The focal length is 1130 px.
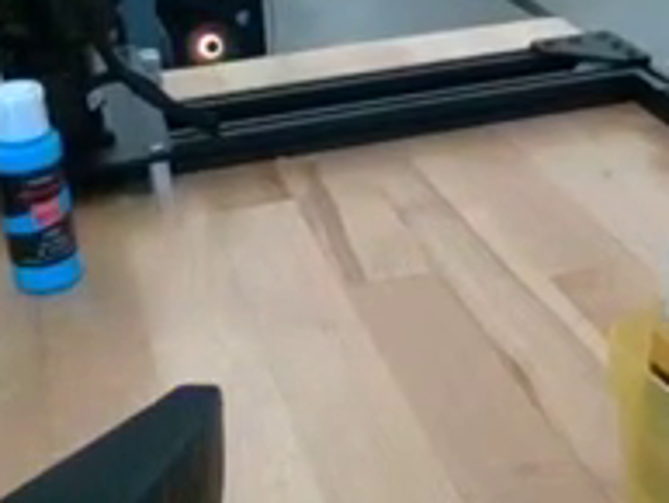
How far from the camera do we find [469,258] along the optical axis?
21.94 inches

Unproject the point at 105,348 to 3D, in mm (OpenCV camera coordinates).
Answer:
(-102, 43, 509)

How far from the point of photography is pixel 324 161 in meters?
0.674

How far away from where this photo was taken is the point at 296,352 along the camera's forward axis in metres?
0.495

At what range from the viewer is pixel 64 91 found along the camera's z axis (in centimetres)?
63.4

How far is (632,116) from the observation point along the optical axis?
70.3 centimetres

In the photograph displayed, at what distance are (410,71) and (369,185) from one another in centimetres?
15.2

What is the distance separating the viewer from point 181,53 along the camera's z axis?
2396mm

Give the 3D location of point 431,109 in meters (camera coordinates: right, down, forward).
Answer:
(0.061, -0.089, 0.703)

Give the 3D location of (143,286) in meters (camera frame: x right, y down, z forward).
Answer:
(-0.093, 0.017, 0.555)

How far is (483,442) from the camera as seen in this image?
0.428 meters

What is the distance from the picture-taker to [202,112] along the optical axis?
0.690 m

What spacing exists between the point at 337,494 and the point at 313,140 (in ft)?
1.055

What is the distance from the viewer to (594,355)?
47.5 centimetres

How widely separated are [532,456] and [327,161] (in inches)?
11.64
